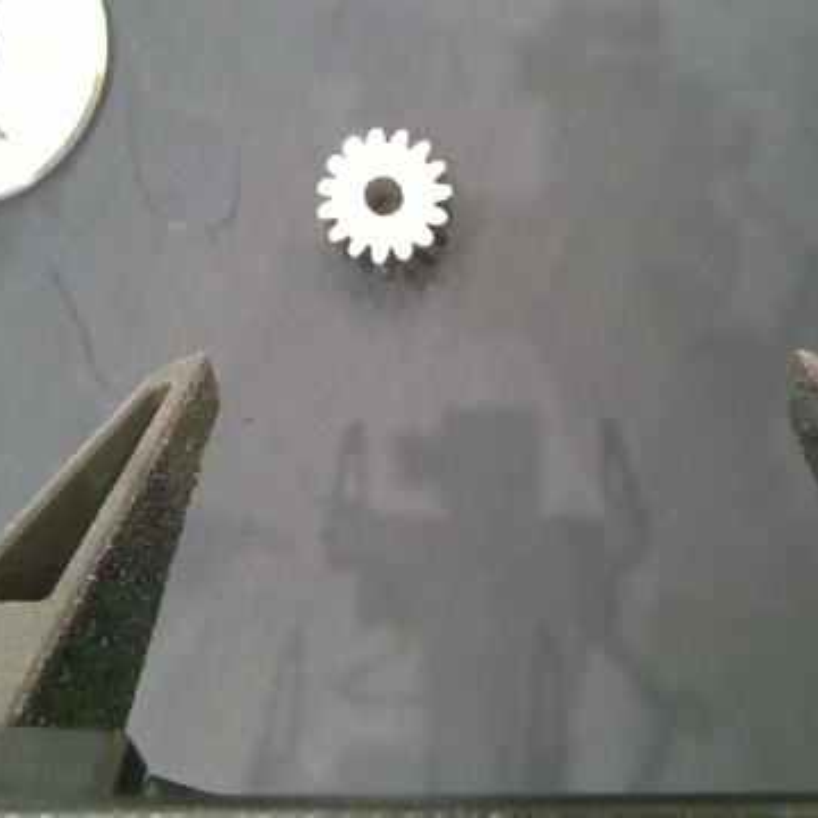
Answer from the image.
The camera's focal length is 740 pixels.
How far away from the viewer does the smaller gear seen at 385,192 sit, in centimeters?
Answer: 29.0 centimeters.
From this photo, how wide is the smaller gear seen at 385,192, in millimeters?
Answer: 48 millimeters.
